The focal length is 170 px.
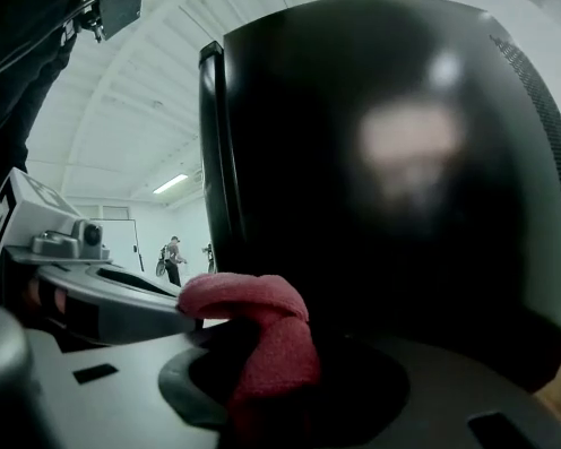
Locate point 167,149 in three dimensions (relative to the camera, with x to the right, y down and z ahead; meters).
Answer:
(-2.097, -1.429, 2.778)

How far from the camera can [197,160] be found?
10.624 ft

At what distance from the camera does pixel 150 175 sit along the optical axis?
10.862 ft

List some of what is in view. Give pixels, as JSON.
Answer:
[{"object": "red cloth", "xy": [261, 340]}]

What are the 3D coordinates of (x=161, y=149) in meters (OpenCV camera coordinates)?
(-2.195, -1.414, 2.699)

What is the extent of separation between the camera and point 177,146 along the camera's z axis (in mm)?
2769

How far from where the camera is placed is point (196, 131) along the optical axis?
255.7 centimetres

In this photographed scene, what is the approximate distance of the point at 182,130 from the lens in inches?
95.39

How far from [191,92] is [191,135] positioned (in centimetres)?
94.5

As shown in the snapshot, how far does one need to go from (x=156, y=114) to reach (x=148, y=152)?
1.028 m

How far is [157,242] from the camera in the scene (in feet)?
13.970

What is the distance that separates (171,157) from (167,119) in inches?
42.24

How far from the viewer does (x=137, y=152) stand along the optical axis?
2.490 meters

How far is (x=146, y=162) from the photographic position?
289.0 centimetres
